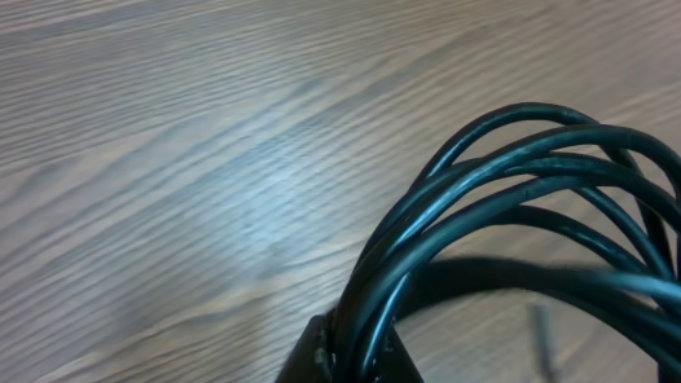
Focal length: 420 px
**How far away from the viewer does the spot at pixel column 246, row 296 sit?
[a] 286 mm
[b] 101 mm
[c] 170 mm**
[a] 286 mm

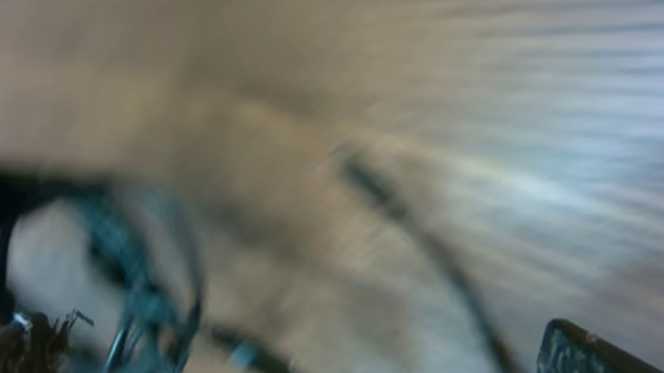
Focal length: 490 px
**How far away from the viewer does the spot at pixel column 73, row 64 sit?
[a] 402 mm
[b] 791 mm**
[a] 402 mm

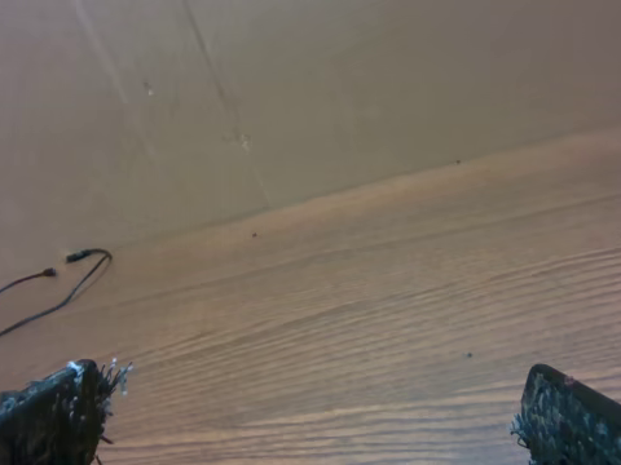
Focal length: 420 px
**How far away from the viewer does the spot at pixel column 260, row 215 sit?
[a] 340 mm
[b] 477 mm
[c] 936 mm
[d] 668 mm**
[d] 668 mm

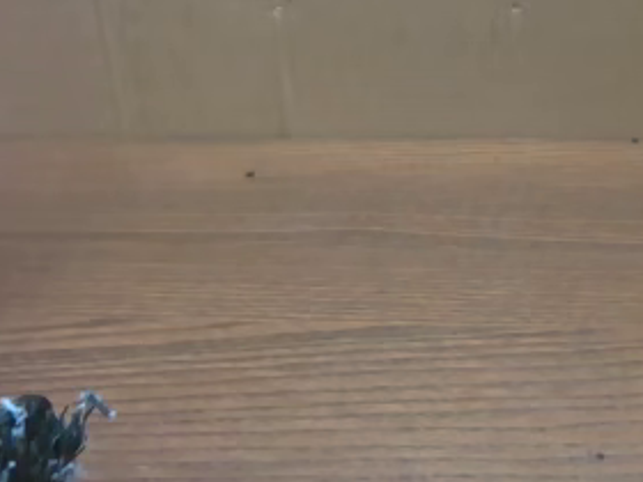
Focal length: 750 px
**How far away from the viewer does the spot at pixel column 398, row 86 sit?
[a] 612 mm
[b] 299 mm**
[a] 612 mm

